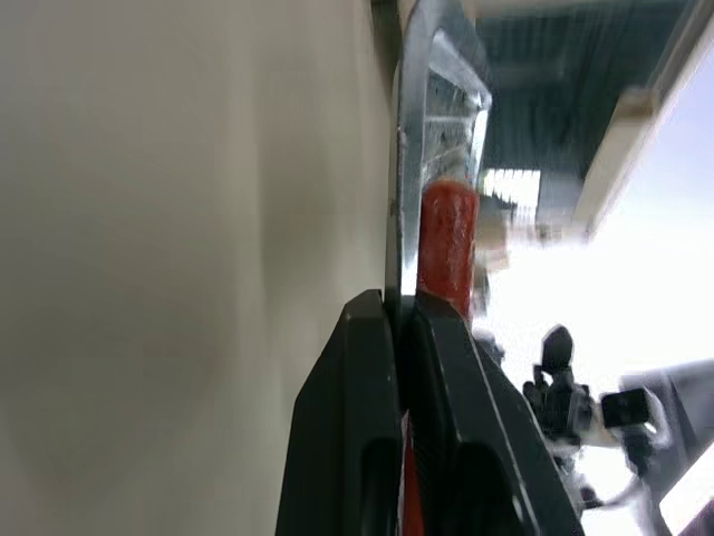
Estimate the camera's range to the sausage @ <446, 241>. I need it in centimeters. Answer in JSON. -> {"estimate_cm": 10.6}
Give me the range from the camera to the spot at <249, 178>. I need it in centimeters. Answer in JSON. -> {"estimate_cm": 13.5}
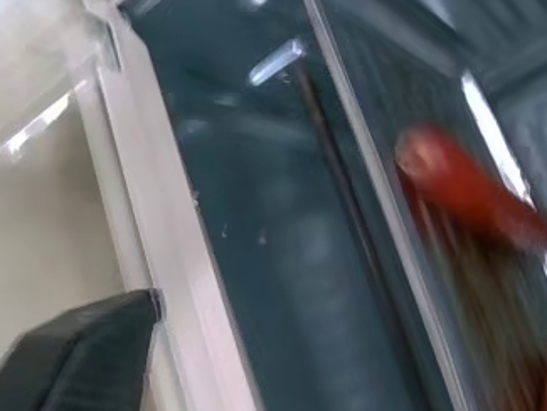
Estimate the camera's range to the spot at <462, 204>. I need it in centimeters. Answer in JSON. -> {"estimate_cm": 22.6}
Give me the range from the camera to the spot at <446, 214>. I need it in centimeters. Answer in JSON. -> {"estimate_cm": 22.6}
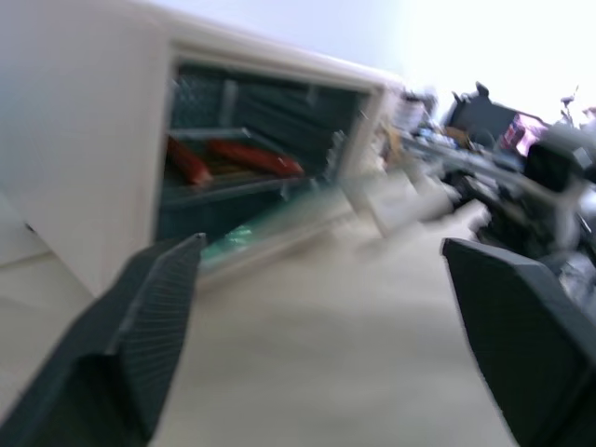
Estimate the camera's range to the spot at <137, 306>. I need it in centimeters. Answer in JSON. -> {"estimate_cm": 6.3}
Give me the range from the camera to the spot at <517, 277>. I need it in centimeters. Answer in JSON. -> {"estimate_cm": 7.2}
